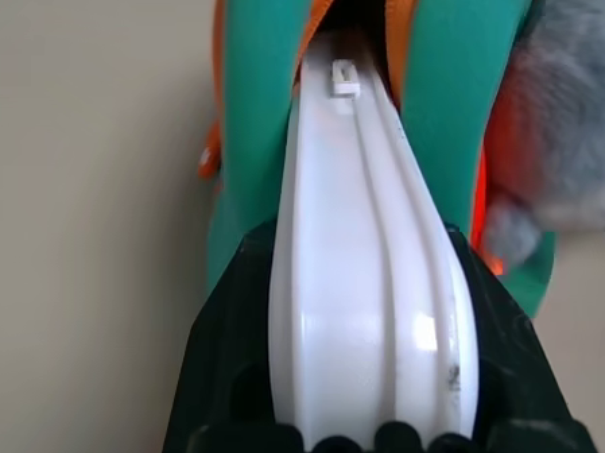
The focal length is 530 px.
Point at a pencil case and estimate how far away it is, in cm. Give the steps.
Location: (363, 278)
Edges: (275, 243), (450, 243)
Apparent size = 450 - 275 = 175 px
Real size: about 2.8 cm
Depth = focal length * real size / apparent size = 530 * 2.8 / 175 = 8.5 cm
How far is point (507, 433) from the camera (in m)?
0.063
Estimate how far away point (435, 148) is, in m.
0.133
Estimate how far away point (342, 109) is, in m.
0.117
